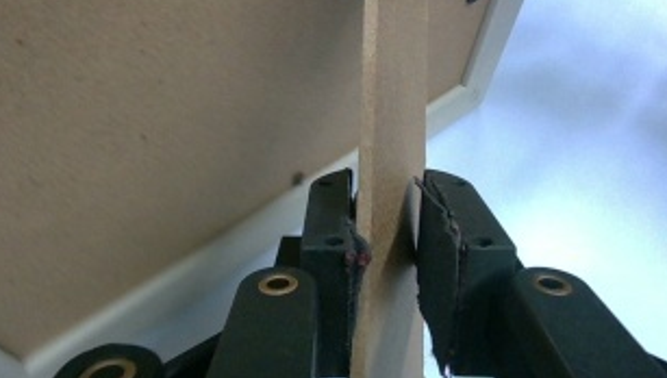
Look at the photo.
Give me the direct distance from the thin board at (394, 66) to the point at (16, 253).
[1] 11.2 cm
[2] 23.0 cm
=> 1
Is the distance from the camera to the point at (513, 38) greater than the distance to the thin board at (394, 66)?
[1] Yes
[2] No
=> 1
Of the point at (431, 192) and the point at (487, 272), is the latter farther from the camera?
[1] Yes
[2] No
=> 2
